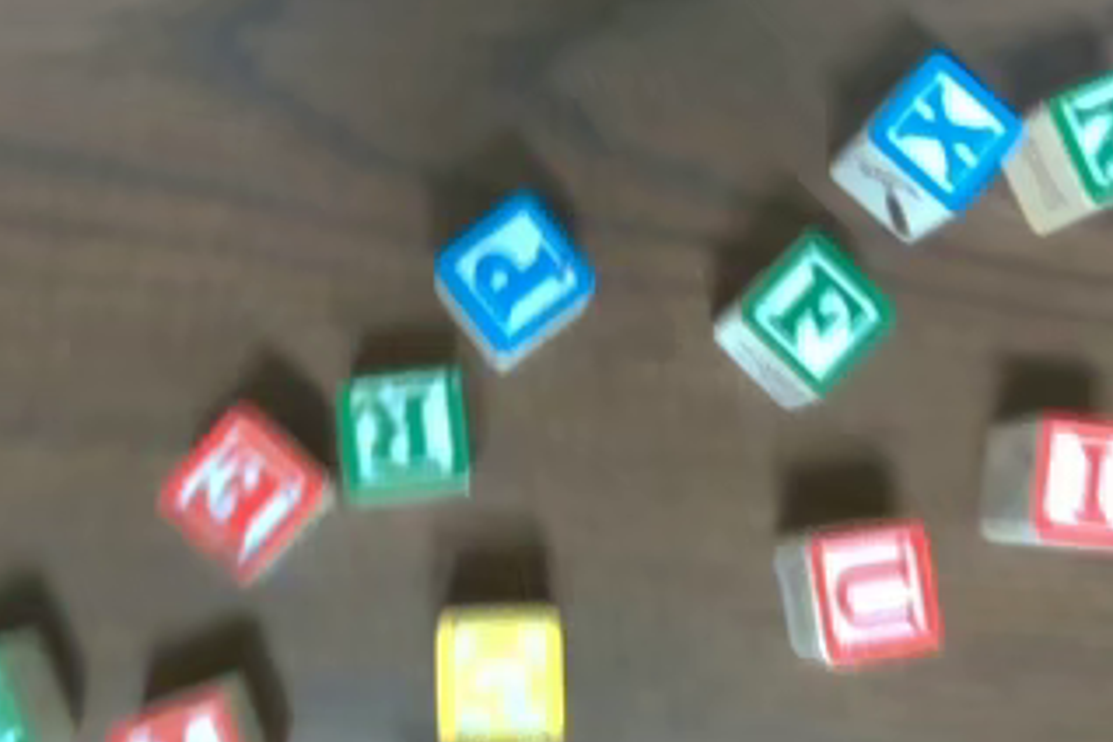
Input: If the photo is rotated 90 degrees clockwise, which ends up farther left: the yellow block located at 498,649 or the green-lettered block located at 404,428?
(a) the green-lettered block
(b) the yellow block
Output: b
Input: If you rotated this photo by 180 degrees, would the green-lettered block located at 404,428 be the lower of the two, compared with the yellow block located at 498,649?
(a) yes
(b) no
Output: a
